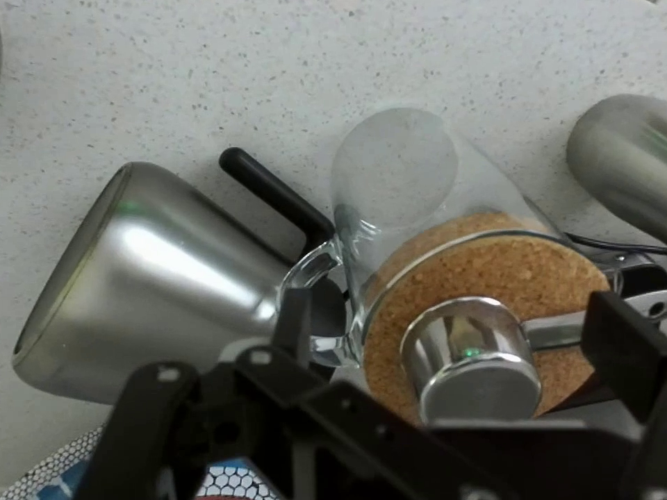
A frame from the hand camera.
Which is nearer in depth, the jar cork located at 554,273 or the steel pitcher located at 165,278?
The jar cork is nearer.
What's the z-distance of point 546,180 from the camera? Round it.
It's roughly 41 centimetres from the lens.
What depth does the camera see point 180,45 at? Round it.
Around 33 centimetres.
